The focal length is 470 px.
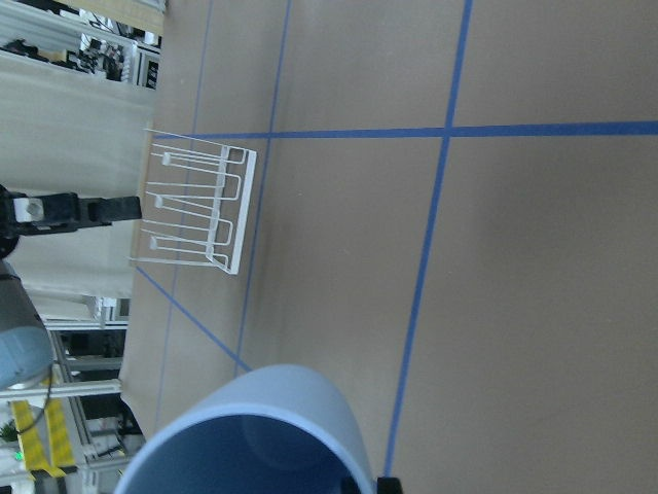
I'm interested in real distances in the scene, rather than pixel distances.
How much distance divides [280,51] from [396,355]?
0.523 meters

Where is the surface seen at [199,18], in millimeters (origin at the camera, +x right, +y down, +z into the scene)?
(-291, -511, 1065)

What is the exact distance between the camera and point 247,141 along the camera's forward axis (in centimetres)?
83.9

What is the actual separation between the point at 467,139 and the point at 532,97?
72 millimetres

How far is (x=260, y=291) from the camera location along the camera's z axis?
2.576 feet

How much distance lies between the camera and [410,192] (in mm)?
514

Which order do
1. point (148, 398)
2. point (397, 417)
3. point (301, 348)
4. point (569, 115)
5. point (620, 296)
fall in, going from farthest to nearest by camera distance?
point (148, 398) → point (301, 348) → point (397, 417) → point (569, 115) → point (620, 296)

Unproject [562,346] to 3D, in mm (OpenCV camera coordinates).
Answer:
(182, 79, 370)

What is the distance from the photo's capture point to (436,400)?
47.0 centimetres

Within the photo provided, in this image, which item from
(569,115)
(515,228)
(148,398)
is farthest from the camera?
(148,398)

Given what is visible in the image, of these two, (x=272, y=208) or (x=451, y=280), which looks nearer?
(x=451, y=280)

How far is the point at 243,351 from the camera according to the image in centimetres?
81.6

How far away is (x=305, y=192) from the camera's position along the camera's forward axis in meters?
0.686

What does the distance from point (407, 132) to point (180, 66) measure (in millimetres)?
846

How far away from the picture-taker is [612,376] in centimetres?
33.8

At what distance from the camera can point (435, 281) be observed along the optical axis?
0.480m

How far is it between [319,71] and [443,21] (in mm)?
230

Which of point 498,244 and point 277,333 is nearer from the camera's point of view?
point 498,244

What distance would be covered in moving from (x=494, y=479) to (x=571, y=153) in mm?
282

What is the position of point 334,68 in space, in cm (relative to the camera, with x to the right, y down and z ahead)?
(0.7, -24.1, 64.7)

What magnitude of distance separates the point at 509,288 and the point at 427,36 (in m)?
0.283

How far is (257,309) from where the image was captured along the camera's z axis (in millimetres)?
788

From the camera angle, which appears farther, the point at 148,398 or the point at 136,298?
the point at 136,298
